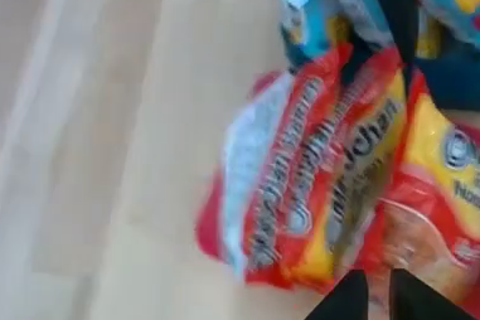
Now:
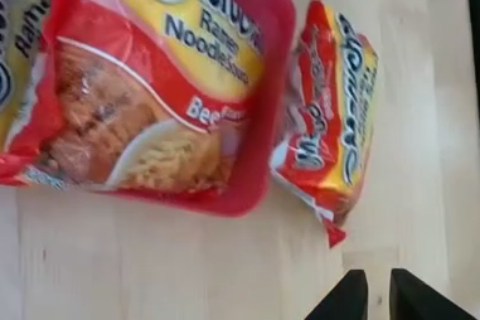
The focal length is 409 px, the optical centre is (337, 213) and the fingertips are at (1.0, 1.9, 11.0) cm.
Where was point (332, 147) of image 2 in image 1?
out of view
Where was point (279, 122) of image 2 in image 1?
out of view
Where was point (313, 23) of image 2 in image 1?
out of view
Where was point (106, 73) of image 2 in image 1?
[413, 225]
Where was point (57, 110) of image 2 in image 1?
[377, 251]
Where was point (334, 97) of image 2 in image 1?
out of view
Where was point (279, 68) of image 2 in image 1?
out of view
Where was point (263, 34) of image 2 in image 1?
out of view
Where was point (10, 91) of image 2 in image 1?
[343, 235]
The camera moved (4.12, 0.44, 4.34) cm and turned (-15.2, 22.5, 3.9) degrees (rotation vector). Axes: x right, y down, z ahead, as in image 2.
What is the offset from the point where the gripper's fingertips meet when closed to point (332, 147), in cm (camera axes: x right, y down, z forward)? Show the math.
Match in image 1: out of view, so can't triangulate
Estimated depth ≈ 19.4 cm
Right of the camera = (x − centre x) × depth ÷ focal length = (332 − 337) × 19.4 ÷ 409 = -0.2 cm
Down from the camera = (y − centre y) × depth ÷ focal length = (147 − 213) × 19.4 ÷ 409 = -3.1 cm
Offset = (right, down, depth) − fingertips = (-0.2, -3.1, 19.4) − (1.0, 1.9, 11.0) = (-1.2, -5.0, 8.4) cm
Between the fingers? no
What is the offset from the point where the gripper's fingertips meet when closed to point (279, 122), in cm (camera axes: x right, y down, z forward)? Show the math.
Match in image 1: out of view, so can't triangulate
Estimated depth ≈ 21.3 cm
Right of the camera = (x − centre x) × depth ÷ focal length = (279 − 337) × 21.3 ÷ 409 = -3.0 cm
Down from the camera = (y − centre y) × depth ÷ focal length = (122 − 213) × 21.3 ÷ 409 = -4.7 cm
Offset = (right, down, depth) − fingertips = (-3.0, -4.7, 21.3) − (1.0, 1.9, 11.0) = (-4.0, -6.6, 10.3) cm
Between the fingers? no
